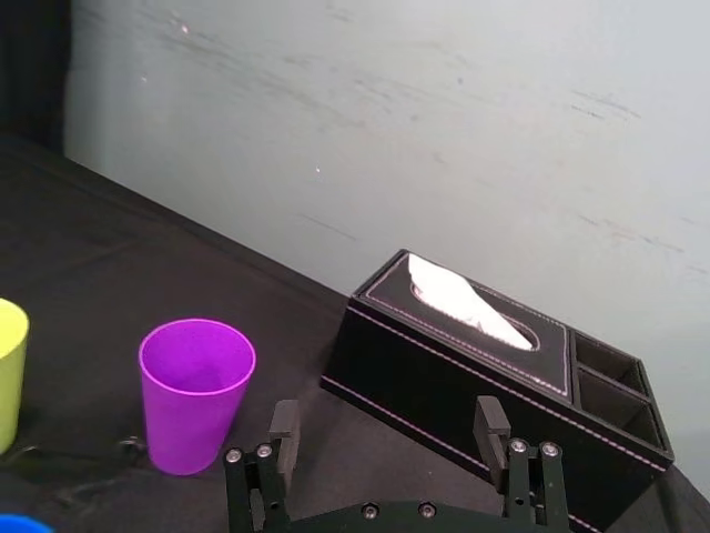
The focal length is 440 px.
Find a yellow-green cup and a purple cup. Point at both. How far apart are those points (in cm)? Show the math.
Yellow-green cup: pixel (8, 371), depth ≈ 21.9 cm
Purple cup: pixel (196, 394), depth ≈ 22.6 cm
Difference across the image ≈ 9.5 cm
Depth difference = 22.6 - 21.9 = 0.7 cm
Straight-line distance = √(difference across the image² + depth difference²) = √(9.5² + 0.7²) = 9.5 cm
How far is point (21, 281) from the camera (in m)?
0.373
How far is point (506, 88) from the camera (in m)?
0.598
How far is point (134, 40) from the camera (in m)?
0.809
